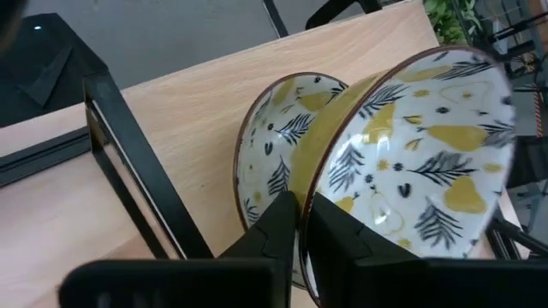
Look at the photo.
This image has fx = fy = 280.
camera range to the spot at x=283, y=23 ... 55 inches.
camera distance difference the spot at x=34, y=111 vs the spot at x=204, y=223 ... 13 inches.
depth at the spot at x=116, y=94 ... 5 inches.
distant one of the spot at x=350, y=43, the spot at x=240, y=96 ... The spot at x=350, y=43.
